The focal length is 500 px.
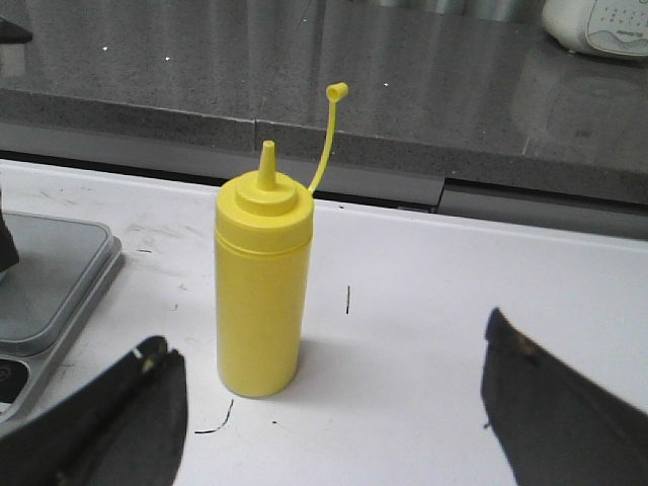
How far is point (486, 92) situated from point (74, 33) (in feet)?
1.90

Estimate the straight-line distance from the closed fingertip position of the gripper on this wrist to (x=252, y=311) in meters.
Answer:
0.21

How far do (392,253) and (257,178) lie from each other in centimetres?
27.1

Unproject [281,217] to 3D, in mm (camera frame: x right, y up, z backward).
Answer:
(-23, 8, -292)

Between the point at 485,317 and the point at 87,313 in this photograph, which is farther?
the point at 485,317

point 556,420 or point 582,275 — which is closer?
point 556,420

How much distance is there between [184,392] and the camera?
4.60 inches

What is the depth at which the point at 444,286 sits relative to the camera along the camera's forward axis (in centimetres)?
50.5

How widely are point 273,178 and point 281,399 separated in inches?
7.11

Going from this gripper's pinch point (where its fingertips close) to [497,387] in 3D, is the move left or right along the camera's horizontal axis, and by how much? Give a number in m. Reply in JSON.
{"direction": "right", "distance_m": 0.034}

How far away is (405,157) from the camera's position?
1.823 feet

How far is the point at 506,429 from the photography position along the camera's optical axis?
102 mm

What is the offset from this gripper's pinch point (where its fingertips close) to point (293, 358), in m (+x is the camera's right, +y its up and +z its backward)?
(-0.024, -0.065, -0.264)

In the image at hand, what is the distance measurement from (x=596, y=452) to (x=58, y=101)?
604 millimetres

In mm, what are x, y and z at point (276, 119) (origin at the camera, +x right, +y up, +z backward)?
(-49, 124, -555)

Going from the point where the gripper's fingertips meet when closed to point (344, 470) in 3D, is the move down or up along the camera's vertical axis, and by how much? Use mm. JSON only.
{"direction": "down", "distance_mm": 132}

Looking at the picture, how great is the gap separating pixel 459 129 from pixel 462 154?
5.3 centimetres

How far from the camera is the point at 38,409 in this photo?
0.36 metres

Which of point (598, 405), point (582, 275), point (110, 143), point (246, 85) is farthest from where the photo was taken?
point (246, 85)

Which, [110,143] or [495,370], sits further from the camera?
[110,143]

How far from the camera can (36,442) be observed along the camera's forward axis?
0.236ft

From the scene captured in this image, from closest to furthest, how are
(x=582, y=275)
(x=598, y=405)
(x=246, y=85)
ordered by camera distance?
(x=598, y=405) → (x=582, y=275) → (x=246, y=85)

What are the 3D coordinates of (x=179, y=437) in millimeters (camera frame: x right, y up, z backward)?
(-31, -46, -112)

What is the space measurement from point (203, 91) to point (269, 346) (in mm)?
364

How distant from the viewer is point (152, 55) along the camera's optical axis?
0.67m

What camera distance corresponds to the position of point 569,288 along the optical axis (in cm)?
52.3

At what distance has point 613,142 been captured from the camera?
0.60 metres
